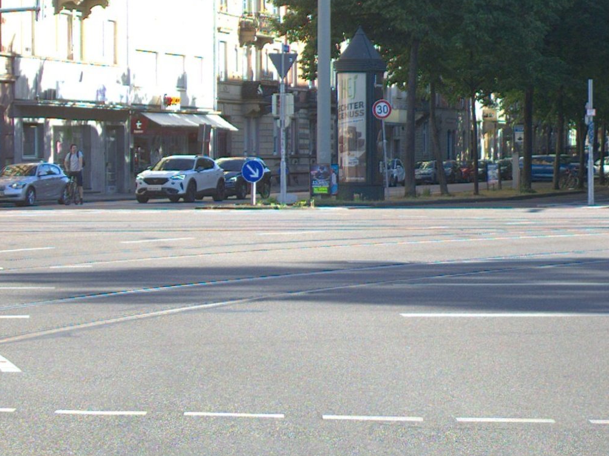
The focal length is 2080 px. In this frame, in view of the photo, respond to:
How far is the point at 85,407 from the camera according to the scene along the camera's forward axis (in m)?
11.2

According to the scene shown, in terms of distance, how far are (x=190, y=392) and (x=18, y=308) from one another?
5794mm

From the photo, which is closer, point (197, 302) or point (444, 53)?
point (197, 302)

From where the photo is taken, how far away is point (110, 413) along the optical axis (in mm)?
10948

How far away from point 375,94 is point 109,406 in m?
54.1

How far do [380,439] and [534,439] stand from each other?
2.59ft

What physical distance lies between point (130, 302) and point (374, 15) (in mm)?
53514

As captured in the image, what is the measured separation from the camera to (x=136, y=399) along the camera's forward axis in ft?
38.0

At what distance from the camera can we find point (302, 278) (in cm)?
2131

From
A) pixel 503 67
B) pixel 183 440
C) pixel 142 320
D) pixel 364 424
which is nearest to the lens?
pixel 183 440

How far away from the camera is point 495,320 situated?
1670cm

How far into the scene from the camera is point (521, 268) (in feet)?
74.6

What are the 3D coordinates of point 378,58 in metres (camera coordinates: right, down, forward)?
(2.31, -5.26, 64.85)

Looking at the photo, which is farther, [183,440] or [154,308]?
[154,308]

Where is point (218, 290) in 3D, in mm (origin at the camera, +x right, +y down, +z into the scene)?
(-808, 578, 19553)

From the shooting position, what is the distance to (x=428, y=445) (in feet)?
33.3

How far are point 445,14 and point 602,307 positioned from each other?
51034mm

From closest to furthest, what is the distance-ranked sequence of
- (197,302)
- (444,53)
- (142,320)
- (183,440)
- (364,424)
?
(183,440) → (364,424) → (142,320) → (197,302) → (444,53)

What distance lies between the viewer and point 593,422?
1112cm

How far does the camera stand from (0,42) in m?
74.0

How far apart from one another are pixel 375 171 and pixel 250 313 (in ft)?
158

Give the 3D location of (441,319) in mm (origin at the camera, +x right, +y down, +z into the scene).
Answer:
(1099, 733, 16693)

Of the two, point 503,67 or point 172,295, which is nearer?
point 172,295
